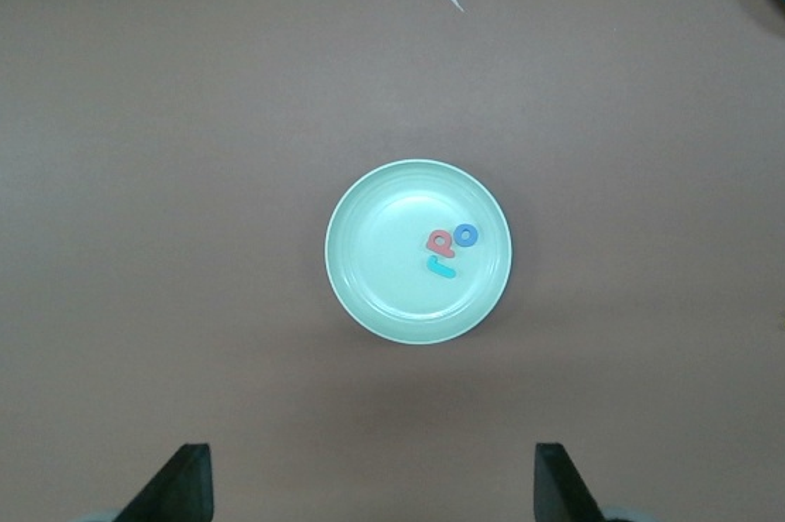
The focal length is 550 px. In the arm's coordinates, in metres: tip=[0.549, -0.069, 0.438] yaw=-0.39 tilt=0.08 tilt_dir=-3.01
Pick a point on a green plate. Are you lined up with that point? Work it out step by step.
Green plate: pixel (420, 243)
Where the gripper would land: (428, 254)
Offset right in the image ≈ -0.009 m
Offset up in the image ≈ 0.011 m
Image right, in the arm's axes = (cos(yaw), sin(yaw)) = (cos(-0.39), sin(-0.39)) = (0.925, -0.380)
Image up, in the arm's axes = (-sin(yaw), cos(yaw)) = (0.380, 0.925)
Move = offset right · image right + offset up · image up = -0.009 · (0.925, -0.380) + 0.011 · (0.380, 0.925) = (-0.004, 0.014) m
Target = tip + move = (0.549, -0.069) + (-0.004, 0.014) = (0.545, -0.055) m
Distance to move = √((-0.004)² + 0.014²) = 0.015 m
Lined up (within 0.02 m)? 0.015 < 0.02, so yes
